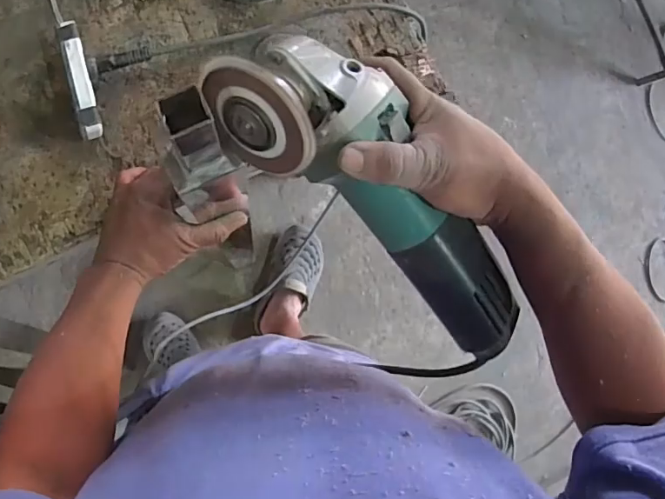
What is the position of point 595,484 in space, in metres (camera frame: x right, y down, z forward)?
(0.182, 0.145, 0.299)

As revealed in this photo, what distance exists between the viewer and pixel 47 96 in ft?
1.648

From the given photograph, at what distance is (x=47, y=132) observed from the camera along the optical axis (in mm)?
503

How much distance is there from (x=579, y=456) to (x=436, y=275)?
0.163 metres

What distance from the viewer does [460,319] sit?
372mm

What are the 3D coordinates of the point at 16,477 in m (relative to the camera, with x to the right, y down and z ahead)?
(-0.197, 0.146, 0.276)

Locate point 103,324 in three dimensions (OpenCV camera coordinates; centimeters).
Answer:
(-18.2, 5.9, 39.8)

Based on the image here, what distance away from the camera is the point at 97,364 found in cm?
37.4

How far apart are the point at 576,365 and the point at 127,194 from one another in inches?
15.45

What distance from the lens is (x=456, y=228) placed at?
0.355 metres

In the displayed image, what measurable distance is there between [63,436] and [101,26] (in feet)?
1.426

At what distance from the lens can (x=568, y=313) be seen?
337 mm

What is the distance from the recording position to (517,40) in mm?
1534

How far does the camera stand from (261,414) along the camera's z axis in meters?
0.323

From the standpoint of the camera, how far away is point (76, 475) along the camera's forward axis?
0.297 m
